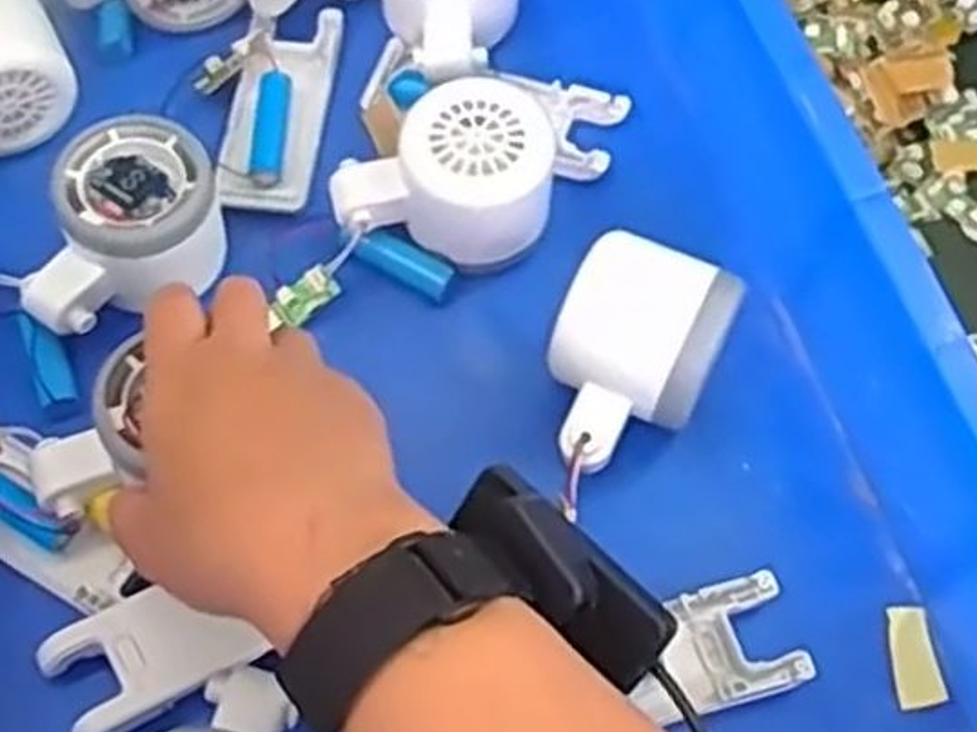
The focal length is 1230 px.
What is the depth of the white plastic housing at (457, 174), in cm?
47.9
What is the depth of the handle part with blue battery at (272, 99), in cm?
51.9
